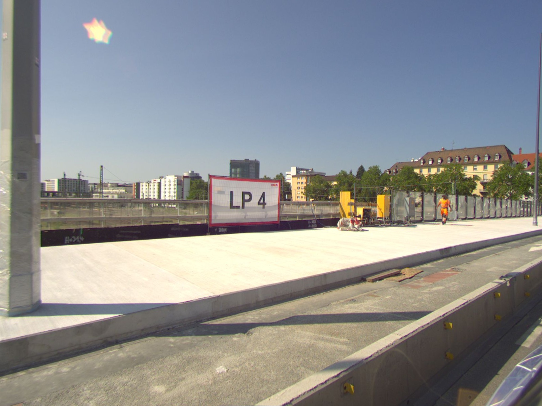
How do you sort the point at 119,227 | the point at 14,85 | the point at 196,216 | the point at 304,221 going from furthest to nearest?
the point at 304,221, the point at 196,216, the point at 119,227, the point at 14,85

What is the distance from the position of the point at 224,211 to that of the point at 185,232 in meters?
1.64

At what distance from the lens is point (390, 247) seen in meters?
9.39

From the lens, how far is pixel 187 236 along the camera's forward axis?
33.5ft

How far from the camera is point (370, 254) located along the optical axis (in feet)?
27.4

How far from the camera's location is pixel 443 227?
16.7 meters

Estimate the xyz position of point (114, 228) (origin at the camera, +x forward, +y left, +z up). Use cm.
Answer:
(961, 455, -72)

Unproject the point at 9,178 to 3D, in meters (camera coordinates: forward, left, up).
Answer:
(3.65, 2.93, 0.27)

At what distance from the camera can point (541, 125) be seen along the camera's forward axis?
2231 centimetres

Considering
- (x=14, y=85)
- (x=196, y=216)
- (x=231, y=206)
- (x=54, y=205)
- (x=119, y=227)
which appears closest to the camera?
(x=14, y=85)

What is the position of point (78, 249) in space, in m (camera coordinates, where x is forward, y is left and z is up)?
(7.54, 4.42, -1.02)

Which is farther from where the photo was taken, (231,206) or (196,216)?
(231,206)

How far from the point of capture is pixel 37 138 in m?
3.83

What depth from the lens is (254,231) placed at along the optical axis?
1192cm

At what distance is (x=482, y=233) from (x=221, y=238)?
11475 mm

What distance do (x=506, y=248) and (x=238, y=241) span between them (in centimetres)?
923

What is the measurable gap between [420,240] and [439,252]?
1512 millimetres

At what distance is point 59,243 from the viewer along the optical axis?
860cm

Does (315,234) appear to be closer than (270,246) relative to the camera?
No

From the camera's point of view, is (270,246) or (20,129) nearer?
(20,129)

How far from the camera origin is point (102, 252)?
23.8 ft

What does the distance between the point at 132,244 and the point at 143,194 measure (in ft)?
7.35

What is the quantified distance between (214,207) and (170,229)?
176 cm
